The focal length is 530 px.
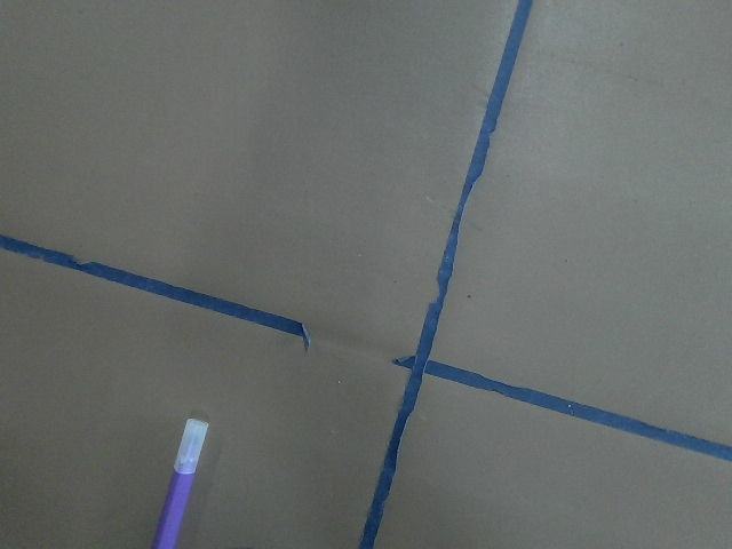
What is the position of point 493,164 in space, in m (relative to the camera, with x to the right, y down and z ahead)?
(0.093, -0.080, 0.389)

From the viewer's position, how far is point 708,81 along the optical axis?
1.263 ft

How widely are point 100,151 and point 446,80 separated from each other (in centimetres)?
26.7

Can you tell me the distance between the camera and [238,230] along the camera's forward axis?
39.4 cm

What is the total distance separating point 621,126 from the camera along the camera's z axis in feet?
1.27

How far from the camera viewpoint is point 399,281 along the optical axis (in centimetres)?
38.8

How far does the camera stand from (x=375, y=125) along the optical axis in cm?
39.4

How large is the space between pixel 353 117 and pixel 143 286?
20.2 centimetres

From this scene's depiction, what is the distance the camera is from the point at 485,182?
0.39m

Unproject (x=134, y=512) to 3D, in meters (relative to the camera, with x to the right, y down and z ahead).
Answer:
(-0.171, 0.176, 0.387)

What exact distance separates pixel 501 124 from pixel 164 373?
1.017ft

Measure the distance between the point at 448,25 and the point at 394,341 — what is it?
0.24 m

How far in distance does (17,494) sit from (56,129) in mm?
276

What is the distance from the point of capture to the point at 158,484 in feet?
1.27

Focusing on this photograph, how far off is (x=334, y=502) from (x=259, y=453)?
0.07 m

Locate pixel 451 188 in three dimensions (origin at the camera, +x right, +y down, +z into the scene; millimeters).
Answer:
(62, -62, 389)

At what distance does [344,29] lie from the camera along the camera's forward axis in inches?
15.67

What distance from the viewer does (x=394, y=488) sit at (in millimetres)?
380
